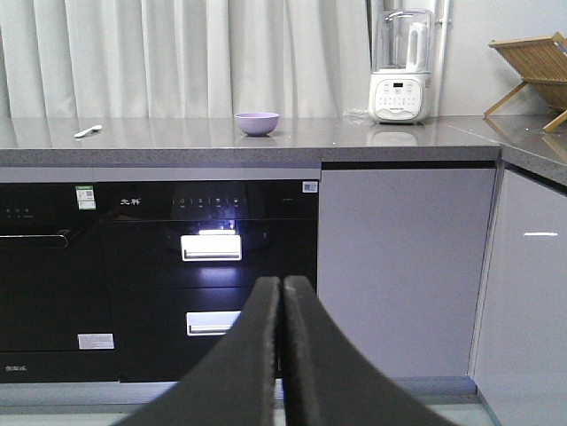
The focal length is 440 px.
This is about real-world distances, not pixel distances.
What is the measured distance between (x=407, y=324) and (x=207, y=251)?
62.1 centimetres

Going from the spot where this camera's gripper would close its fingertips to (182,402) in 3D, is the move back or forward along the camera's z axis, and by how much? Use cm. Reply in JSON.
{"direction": "back", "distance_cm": 5.7}

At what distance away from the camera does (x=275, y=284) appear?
110mm

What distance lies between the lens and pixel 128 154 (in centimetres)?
111.2

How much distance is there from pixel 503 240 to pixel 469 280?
180 millimetres

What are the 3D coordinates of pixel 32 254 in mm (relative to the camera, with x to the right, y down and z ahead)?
(-674, 147, 1192)

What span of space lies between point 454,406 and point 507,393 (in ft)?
1.027

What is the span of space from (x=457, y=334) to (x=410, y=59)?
2.888 ft

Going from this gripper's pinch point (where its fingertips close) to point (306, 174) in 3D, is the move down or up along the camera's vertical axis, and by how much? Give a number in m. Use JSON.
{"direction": "up", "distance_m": 0.096}

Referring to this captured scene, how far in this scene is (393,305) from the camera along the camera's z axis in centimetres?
128.3

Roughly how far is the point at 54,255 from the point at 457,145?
43.50 inches

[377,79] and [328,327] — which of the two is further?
[377,79]

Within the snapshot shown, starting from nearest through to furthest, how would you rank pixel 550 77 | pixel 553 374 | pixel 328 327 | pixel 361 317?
1. pixel 328 327
2. pixel 553 374
3. pixel 361 317
4. pixel 550 77

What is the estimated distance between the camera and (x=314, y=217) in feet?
3.924

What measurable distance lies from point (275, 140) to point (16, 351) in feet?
3.186

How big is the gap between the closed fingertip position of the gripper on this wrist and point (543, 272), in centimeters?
102.3

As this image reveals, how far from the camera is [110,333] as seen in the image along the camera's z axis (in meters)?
1.286

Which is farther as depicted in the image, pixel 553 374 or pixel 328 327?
pixel 553 374

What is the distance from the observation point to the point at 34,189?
1149 mm

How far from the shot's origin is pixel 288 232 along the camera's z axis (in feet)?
3.961

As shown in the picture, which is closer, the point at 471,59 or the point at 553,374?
the point at 553,374

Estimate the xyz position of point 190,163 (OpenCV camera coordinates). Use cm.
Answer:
(-24.0, -9.1, 113.1)

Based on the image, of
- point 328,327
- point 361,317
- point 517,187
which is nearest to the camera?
point 328,327

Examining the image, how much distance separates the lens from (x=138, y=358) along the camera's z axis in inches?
51.94

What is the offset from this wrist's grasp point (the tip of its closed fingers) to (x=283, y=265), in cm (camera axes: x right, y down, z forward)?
(-0.1, 15.7, 111.7)

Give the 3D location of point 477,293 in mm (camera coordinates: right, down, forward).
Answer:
(553, 269, 1270)

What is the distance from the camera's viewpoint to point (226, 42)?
1635mm
